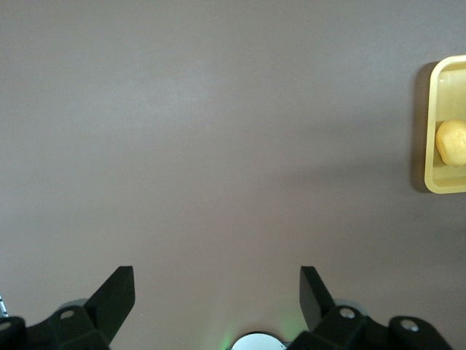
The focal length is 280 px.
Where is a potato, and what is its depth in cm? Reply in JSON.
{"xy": [451, 142], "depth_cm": 53.1}
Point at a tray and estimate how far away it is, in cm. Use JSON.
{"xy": [437, 131], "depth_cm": 56.0}
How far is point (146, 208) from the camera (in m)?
0.653
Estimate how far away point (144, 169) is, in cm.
63.2
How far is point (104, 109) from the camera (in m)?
0.609
